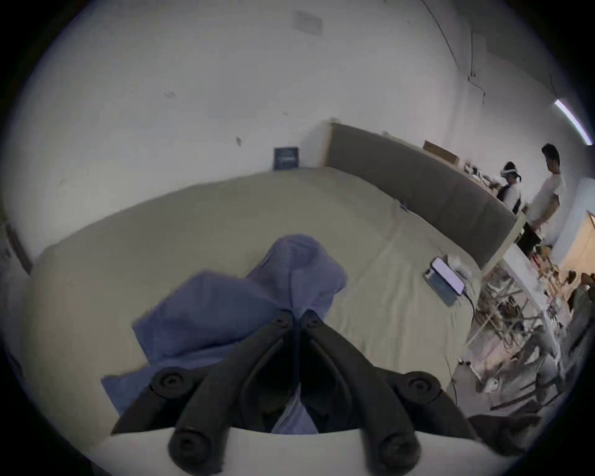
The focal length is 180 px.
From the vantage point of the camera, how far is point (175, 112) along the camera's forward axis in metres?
0.518

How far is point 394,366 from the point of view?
0.251 m

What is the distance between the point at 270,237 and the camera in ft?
1.546

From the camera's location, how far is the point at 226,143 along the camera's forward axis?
76.3cm

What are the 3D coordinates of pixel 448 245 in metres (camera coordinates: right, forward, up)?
(0.635, 0.562, -0.028)

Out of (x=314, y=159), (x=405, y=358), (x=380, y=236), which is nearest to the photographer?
(x=405, y=358)

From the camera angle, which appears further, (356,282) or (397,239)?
(397,239)

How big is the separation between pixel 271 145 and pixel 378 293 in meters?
0.888

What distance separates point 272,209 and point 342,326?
41.8cm

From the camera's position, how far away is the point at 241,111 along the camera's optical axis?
27.54 inches

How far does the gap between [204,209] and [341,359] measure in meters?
0.611

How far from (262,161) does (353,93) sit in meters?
0.778

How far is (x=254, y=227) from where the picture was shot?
494 mm

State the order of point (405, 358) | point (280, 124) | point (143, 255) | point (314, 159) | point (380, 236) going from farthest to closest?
1. point (314, 159)
2. point (280, 124)
3. point (380, 236)
4. point (143, 255)
5. point (405, 358)

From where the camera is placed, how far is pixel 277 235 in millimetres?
484

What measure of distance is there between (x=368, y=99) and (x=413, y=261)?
46.25 inches

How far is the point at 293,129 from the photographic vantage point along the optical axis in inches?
34.60

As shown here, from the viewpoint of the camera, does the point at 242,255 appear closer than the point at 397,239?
Yes

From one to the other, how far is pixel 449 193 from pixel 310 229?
0.646 metres

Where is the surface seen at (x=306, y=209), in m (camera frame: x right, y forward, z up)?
(0.030, 0.603, 0.101)

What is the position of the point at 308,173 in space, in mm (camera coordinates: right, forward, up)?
(56, 889, 345)

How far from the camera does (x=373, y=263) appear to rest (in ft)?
1.476

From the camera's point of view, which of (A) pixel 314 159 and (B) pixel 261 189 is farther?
(A) pixel 314 159
